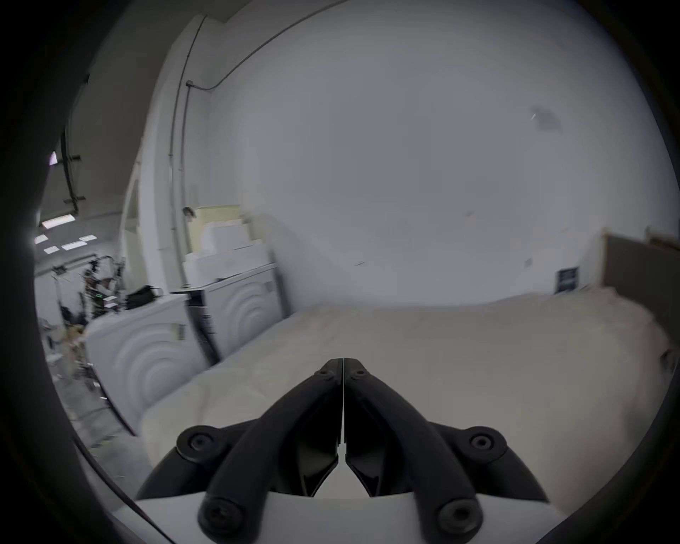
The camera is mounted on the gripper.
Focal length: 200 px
Query: If you measured from the camera, would the point at (425, 408) or the point at (436, 120) be closer?
Result: The point at (425, 408)
Query: Depth estimate for the point at (412, 272), please. Use inches.
Result: 42 in
Query: For this photo, is the point at (447, 290) or the point at (378, 344) closer to the camera?
Result: The point at (378, 344)
